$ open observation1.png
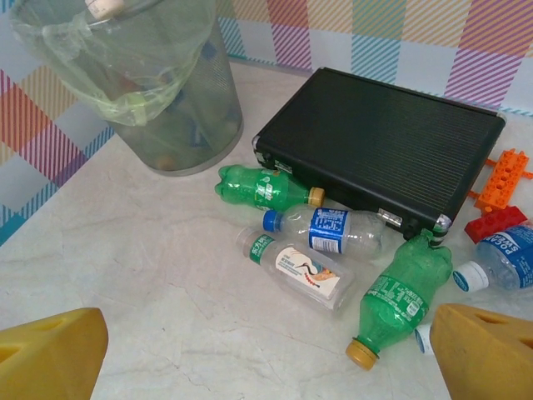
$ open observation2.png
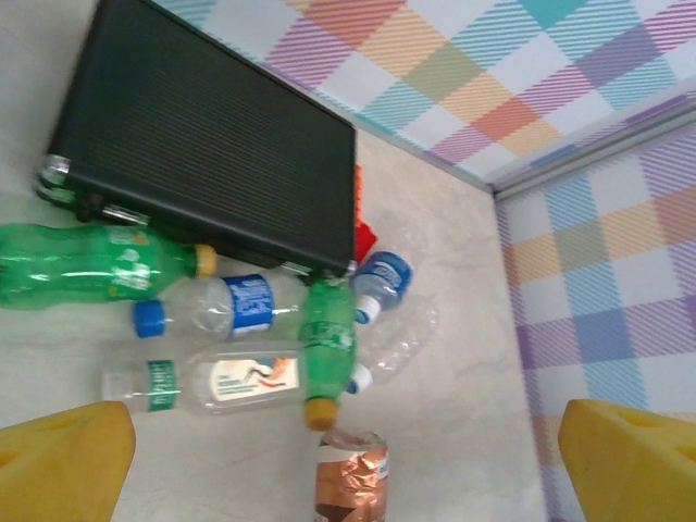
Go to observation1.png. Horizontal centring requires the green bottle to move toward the left.
